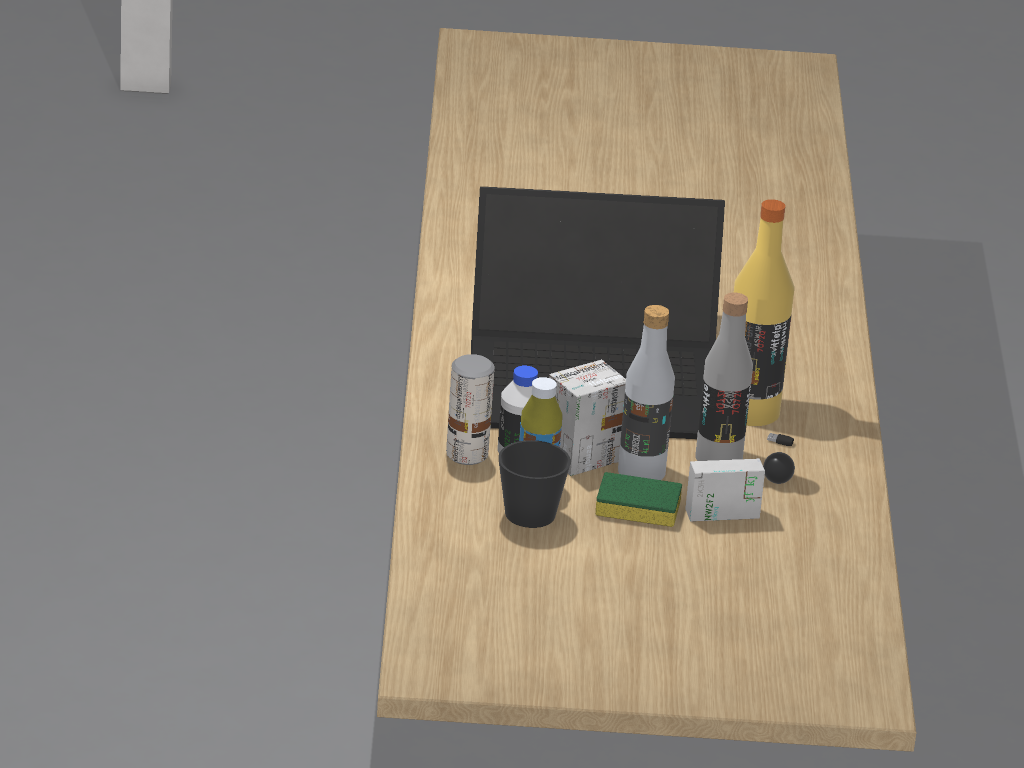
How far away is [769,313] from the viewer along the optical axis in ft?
15.491

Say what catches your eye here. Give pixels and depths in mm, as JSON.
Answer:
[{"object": "box", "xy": [590, 414], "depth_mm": 4642}]

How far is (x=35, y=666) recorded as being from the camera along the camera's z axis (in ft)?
17.608

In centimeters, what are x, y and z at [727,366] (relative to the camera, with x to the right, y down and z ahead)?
(26.6, -2.2, 463.7)

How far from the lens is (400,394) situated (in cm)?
607.8

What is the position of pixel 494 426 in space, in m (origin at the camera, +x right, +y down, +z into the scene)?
(-0.022, 0.054, 4.757)

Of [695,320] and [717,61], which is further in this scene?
[717,61]

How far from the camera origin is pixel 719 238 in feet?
16.155

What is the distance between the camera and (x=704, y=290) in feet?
16.186

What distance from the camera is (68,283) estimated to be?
632.1 cm

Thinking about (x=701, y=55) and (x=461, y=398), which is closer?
(x=461, y=398)

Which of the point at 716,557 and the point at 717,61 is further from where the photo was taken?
the point at 717,61

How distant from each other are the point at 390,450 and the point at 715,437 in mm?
1320

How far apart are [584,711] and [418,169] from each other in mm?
2631

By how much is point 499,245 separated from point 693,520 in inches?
20.81

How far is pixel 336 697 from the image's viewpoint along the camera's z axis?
5348 millimetres

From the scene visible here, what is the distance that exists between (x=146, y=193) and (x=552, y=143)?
1.357 m

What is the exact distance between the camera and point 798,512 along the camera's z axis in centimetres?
463.6
